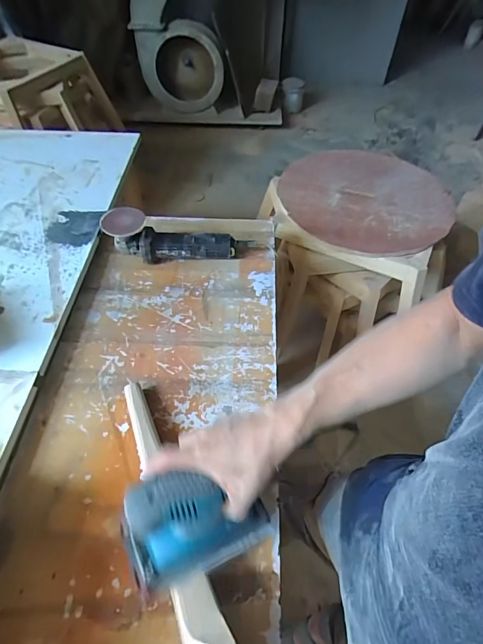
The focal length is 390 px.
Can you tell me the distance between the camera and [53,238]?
92.2 centimetres

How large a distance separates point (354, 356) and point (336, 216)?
0.796 m

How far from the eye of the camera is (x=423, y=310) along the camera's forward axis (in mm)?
401

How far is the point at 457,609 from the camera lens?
9.83 inches

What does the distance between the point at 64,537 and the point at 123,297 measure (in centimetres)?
47.0

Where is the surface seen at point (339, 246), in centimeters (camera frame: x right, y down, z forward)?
(27.1, -20.9, 107.6)

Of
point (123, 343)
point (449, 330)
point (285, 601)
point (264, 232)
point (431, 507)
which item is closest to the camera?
point (431, 507)

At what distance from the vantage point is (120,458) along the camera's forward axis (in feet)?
2.120

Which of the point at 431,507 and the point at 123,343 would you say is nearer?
the point at 431,507

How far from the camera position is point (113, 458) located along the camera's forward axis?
2.119ft

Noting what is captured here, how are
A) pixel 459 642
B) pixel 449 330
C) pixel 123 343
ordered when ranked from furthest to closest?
pixel 123 343 → pixel 449 330 → pixel 459 642

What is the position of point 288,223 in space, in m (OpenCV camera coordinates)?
(0.141, -0.294, 1.152)

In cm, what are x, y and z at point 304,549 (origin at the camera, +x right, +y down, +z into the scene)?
(18.4, 66.3, 113.2)

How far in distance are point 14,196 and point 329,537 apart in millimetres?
1083

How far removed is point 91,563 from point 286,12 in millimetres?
2601

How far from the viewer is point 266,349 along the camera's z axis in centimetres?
78.2

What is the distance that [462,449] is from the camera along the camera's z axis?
10.81 inches

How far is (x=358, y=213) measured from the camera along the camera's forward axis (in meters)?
1.141

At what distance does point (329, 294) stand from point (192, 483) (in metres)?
0.908

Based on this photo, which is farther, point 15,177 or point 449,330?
point 15,177

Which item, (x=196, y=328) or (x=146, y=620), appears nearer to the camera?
(x=146, y=620)

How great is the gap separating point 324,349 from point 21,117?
5.043 feet

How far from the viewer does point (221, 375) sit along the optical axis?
0.744m
